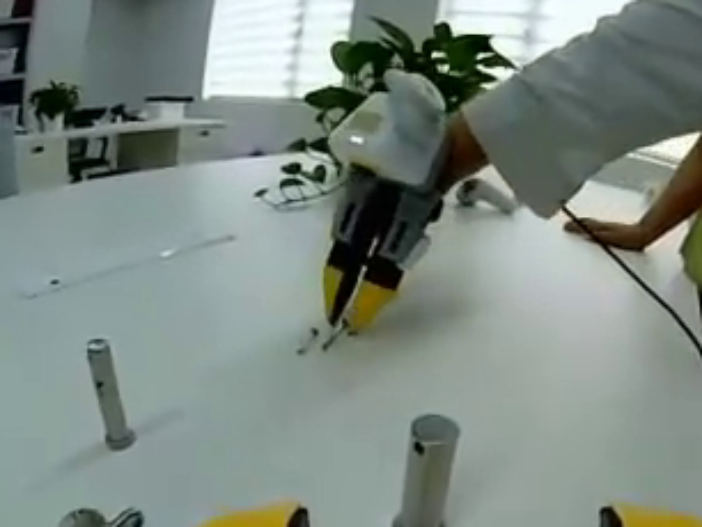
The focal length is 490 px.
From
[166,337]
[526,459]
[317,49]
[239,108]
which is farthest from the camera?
[239,108]

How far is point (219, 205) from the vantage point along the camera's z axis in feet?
2.686

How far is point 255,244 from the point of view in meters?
0.617

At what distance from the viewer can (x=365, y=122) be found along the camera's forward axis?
1.053ft

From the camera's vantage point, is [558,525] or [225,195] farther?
[225,195]

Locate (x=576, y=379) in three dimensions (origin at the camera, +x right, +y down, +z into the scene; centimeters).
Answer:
(17.3, 9.0, 33.9)

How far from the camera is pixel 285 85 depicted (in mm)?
3398

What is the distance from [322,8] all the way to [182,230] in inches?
117.44

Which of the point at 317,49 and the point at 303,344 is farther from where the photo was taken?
the point at 317,49

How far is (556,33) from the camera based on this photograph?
2107 mm

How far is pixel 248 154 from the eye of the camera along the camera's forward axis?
3.674m

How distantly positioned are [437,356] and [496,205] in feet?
2.110

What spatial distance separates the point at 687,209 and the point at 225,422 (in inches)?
32.51

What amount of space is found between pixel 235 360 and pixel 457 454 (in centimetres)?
17.4

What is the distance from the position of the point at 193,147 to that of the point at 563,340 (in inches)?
124.47

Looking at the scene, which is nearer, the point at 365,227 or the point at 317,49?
the point at 365,227

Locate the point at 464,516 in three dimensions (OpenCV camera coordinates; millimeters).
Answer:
(52, 125, 211)

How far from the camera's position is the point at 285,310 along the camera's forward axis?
0.434m

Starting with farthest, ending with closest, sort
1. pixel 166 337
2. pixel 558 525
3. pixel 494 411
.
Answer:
pixel 166 337 → pixel 494 411 → pixel 558 525

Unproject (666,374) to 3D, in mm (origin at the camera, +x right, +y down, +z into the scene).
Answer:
(269, 95, 346)

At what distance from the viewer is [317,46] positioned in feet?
10.363

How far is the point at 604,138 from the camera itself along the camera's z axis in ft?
1.073

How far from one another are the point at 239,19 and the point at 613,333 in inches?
158.54
